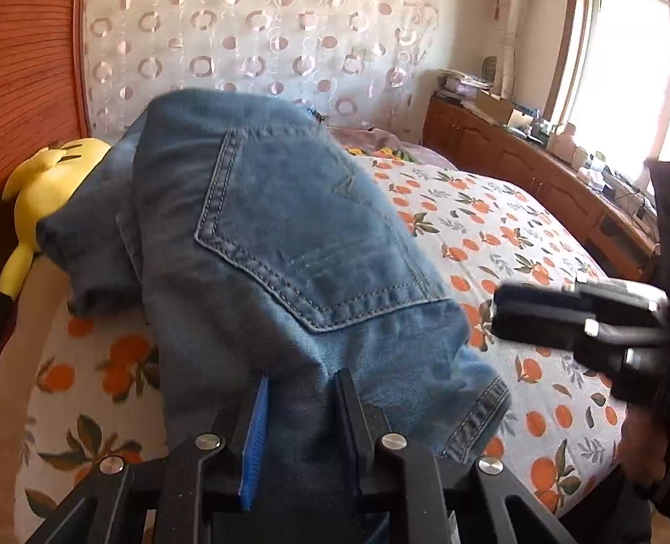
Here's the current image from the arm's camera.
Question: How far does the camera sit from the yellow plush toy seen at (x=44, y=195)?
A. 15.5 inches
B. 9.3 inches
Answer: A

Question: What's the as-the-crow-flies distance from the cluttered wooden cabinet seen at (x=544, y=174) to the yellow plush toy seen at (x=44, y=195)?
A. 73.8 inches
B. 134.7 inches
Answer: A

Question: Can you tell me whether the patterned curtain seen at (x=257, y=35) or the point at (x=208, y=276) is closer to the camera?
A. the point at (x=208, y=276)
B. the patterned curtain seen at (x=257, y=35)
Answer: A

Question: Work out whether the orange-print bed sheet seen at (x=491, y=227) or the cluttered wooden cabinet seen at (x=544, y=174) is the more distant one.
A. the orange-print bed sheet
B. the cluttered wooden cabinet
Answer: B

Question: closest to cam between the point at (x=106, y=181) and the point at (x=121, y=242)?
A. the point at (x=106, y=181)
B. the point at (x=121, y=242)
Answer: B

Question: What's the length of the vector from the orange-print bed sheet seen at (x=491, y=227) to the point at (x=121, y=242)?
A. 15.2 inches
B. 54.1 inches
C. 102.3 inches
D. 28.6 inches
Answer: A

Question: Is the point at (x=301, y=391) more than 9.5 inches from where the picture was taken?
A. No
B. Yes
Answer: A

